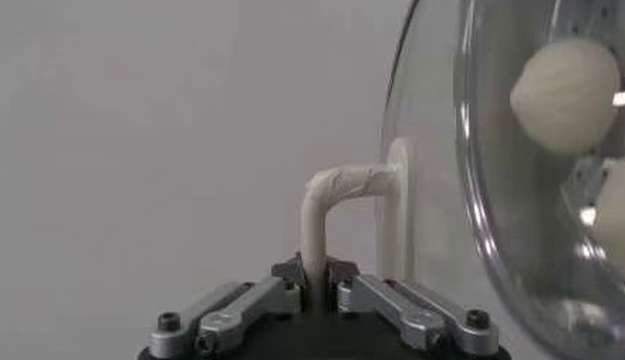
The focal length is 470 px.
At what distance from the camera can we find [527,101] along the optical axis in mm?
304

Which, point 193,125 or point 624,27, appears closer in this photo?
point 624,27

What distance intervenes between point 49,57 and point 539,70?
1.609 ft

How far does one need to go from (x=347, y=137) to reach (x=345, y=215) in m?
0.091

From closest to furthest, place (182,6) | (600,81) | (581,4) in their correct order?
(600,81) → (581,4) → (182,6)

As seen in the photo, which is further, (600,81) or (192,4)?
(192,4)

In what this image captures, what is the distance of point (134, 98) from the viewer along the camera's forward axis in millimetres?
517

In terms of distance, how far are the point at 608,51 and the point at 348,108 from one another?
28.5 cm

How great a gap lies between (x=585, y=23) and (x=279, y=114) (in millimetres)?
312

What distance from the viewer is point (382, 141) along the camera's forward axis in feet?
1.773

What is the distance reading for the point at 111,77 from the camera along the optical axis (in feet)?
1.682

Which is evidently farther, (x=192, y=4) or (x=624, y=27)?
(x=192, y=4)

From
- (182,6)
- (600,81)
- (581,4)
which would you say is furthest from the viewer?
(182,6)

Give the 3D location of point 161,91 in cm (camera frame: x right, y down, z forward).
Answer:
(-17.3, -10.0, 51.9)

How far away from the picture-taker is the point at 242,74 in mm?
525

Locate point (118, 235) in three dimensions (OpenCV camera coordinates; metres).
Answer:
(-0.224, 0.064, 0.528)

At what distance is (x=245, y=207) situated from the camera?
53.8 cm

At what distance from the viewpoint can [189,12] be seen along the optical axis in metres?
0.514

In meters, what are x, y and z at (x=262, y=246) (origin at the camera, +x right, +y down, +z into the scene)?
(-0.059, 0.077, 0.543)

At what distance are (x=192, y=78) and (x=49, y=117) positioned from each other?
0.555ft

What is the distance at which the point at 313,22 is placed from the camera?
0.527m

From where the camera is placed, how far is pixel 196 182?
1.742ft

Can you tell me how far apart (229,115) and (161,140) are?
83 mm
